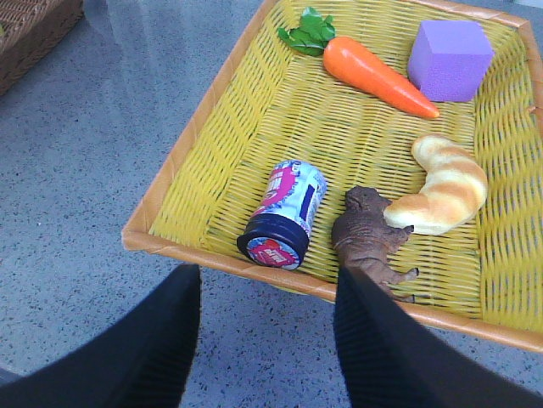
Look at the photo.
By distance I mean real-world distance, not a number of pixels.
The distance separating the spot at pixel 222,178 and the spot at pixel 225,325 is roughly 12 cm.
For the spot at pixel 424,264 versus the spot at pixel 247,59, closer to the camera is the spot at pixel 424,264.
Measured from the camera, the spot at pixel 225,325 is 30 cm away.
Comparing the spot at pixel 222,178 with the spot at pixel 174,133, the nearer to the camera is the spot at pixel 222,178.
